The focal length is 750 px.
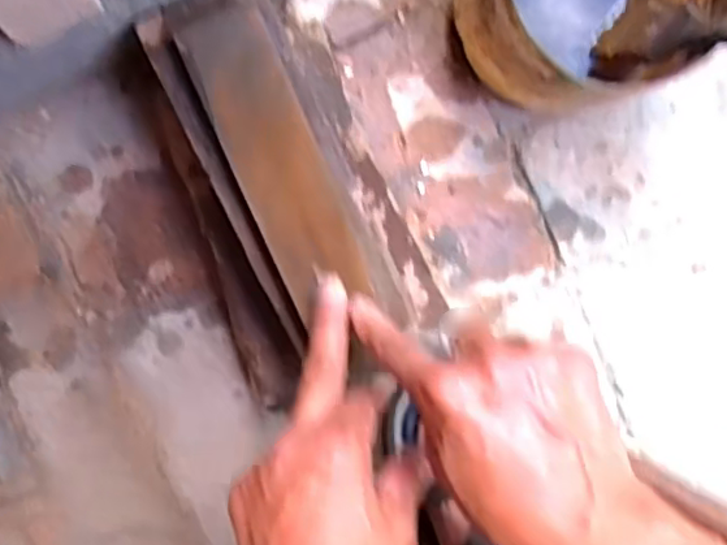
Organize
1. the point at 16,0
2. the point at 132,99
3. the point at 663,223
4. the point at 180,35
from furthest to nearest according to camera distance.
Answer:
the point at 663,223
the point at 132,99
the point at 180,35
the point at 16,0

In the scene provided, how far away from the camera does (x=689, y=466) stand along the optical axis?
2.074 ft

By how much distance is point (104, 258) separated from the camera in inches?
21.42

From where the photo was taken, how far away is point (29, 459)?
21.20 inches

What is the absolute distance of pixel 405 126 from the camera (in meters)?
0.569

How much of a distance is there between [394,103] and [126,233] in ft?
0.731

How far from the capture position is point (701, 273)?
2.041 feet

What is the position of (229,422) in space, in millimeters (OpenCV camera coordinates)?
(-103, 115, 570)

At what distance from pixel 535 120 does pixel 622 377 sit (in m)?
0.216

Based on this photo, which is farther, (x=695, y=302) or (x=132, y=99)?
(x=695, y=302)

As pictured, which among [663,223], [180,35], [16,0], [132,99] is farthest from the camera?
[663,223]

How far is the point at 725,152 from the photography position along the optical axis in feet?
2.016

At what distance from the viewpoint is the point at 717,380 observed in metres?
0.632

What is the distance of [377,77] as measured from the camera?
1.861 ft

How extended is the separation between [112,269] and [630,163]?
15.97 inches

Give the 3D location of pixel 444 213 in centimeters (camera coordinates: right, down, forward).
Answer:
(6.1, -4.5, 58.1)

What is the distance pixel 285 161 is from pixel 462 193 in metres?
0.187

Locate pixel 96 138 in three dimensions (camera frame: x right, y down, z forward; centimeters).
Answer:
(-19.3, -9.7, 53.2)

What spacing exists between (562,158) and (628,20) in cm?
10.8

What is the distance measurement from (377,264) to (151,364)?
203 mm

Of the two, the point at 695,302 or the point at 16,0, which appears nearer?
the point at 16,0

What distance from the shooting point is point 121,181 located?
0.542 m

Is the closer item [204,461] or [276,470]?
[276,470]
